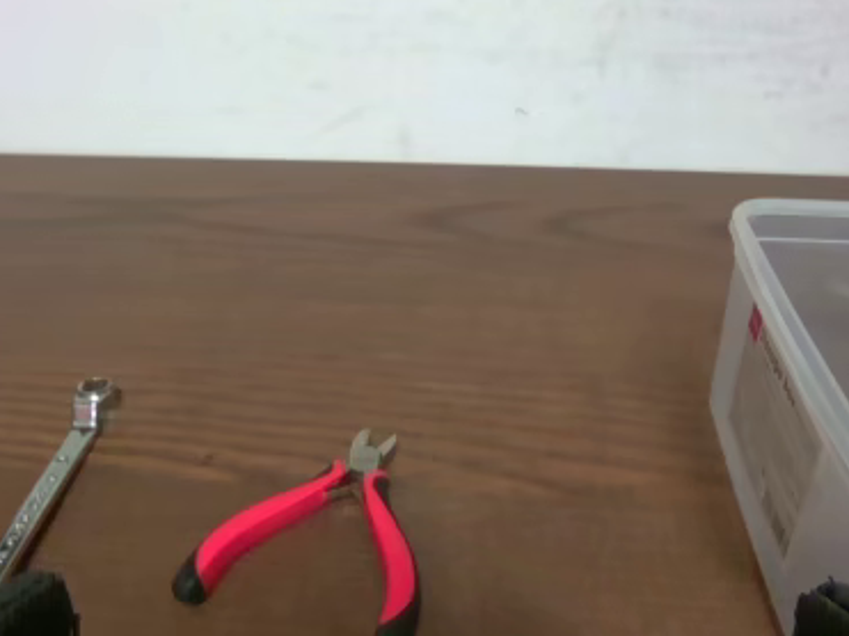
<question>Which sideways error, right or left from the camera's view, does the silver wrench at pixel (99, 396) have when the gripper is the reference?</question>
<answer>left</answer>
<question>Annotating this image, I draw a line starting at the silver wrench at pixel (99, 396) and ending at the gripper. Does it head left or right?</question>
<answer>right</answer>
